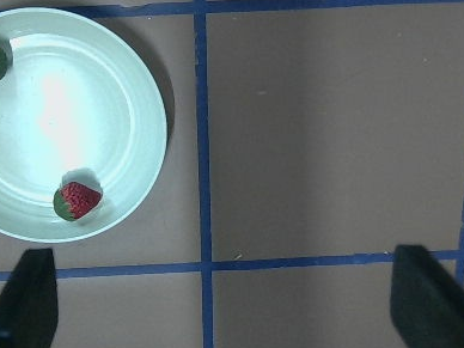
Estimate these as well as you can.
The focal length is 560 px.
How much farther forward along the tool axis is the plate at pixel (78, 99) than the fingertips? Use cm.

30.7cm

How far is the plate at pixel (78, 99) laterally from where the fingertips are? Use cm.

left 10.5cm

